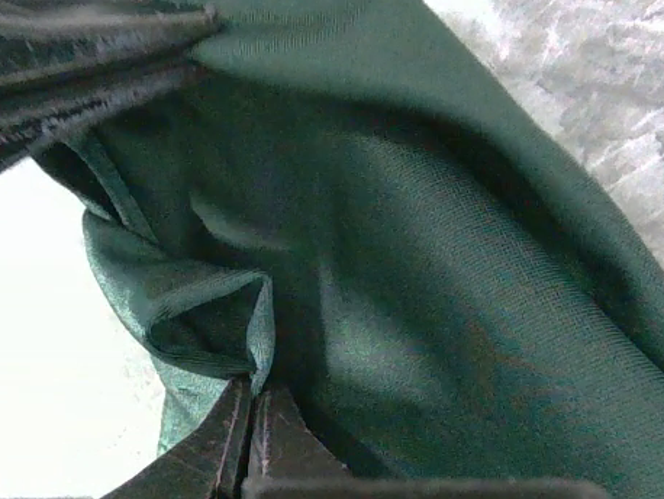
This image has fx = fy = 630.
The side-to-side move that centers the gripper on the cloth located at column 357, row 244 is 2.1 cm right.
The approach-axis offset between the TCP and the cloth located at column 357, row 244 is 1.5 cm.
